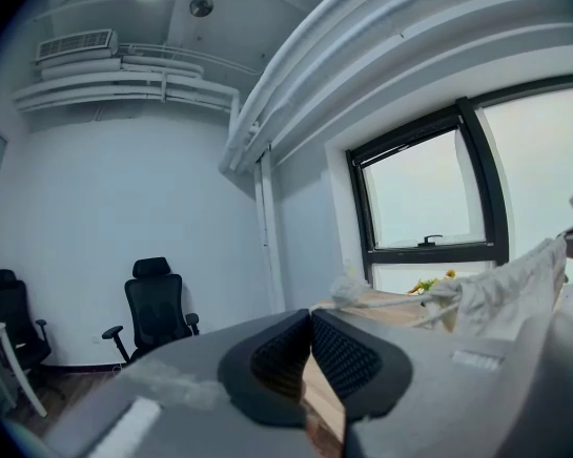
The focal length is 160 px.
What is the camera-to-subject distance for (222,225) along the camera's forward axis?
1.682 m

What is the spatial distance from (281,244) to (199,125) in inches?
67.94

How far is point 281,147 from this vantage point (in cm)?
145.9

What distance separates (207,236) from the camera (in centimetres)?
158.4

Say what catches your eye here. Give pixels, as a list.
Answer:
- bag (500,292)

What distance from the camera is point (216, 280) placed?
61.60 inches

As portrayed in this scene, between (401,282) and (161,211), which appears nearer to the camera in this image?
(401,282)

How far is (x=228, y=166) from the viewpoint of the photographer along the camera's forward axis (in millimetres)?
1678

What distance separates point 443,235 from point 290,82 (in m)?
1.824

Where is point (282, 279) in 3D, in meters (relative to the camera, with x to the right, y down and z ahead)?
(-0.048, 0.523, 1.581)

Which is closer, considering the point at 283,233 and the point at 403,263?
the point at 403,263

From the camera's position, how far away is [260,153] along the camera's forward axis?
1.417 meters

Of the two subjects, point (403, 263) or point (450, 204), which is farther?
point (403, 263)

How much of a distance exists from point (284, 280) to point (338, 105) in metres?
1.687

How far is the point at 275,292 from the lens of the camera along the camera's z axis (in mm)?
1439

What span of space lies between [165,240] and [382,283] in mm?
1968

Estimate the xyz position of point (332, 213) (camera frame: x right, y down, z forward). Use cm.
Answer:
(31.9, -10.6, 105.7)

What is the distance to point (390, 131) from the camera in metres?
0.869
